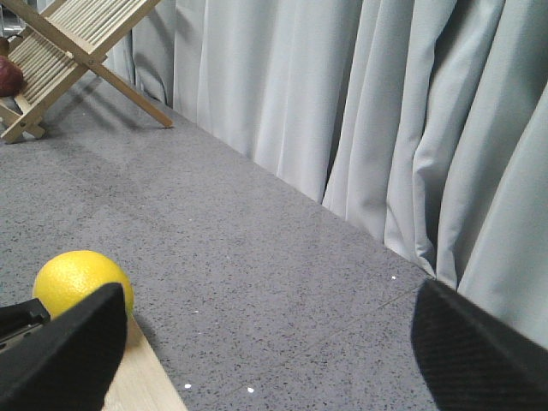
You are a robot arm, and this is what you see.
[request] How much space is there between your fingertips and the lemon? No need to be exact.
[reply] 26 cm
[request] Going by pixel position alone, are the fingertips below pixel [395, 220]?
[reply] yes
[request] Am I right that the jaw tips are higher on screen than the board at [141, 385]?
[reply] yes
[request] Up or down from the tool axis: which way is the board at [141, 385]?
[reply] down
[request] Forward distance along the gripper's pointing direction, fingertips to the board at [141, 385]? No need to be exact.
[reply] 15 cm
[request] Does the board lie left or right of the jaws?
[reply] left
